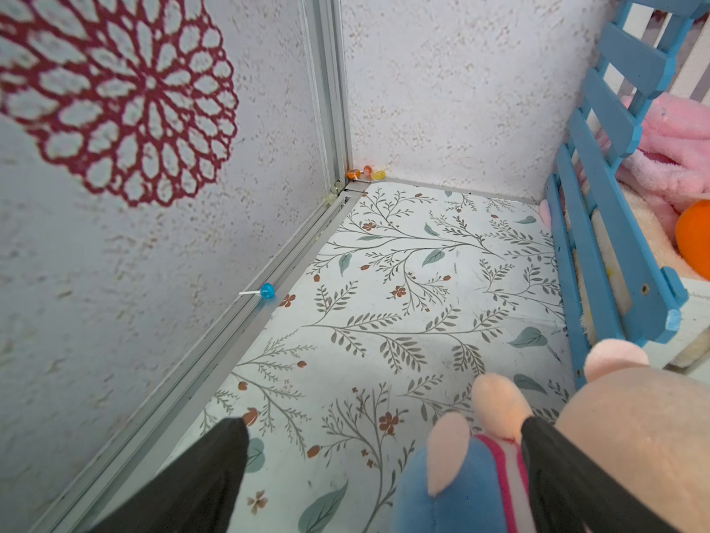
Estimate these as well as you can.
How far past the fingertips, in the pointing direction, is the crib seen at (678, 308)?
Approx. 5.9 cm.

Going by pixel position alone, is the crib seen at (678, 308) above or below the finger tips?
Above.

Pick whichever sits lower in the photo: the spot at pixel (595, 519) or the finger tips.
The spot at pixel (595, 519).

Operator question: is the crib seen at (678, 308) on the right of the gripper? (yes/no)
yes

